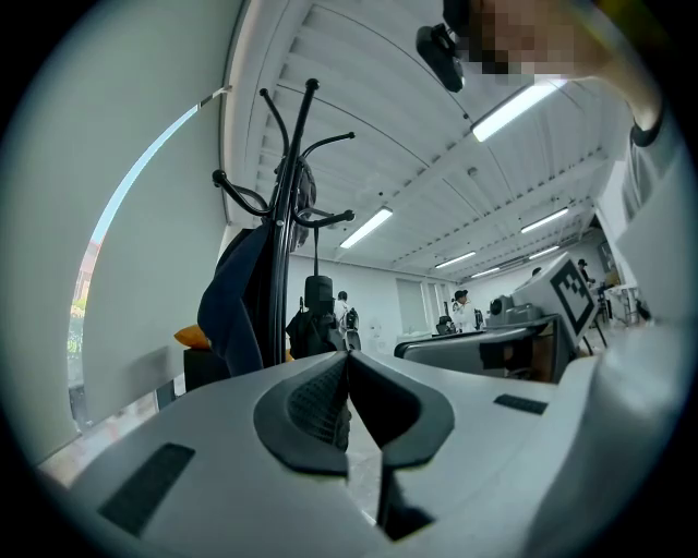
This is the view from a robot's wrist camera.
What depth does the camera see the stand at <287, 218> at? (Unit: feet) 0.9
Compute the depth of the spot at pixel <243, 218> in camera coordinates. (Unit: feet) 7.0
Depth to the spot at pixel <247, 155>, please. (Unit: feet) 4.1
